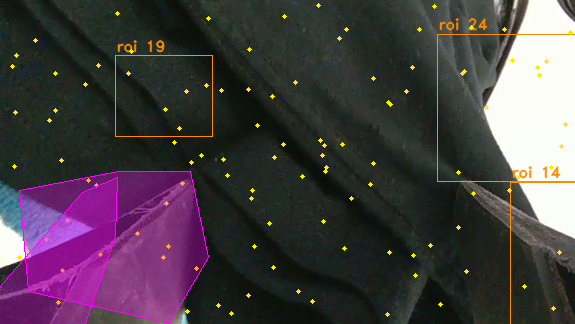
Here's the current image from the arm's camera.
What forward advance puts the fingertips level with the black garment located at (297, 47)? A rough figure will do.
approx. 2 cm

